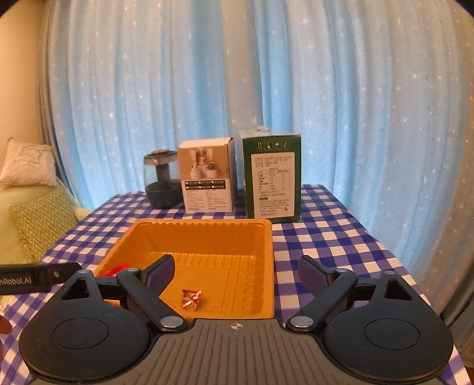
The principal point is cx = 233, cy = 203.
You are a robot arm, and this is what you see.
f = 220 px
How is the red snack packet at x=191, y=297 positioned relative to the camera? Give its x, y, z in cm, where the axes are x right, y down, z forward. (-6.8, 14.1, 31.4)
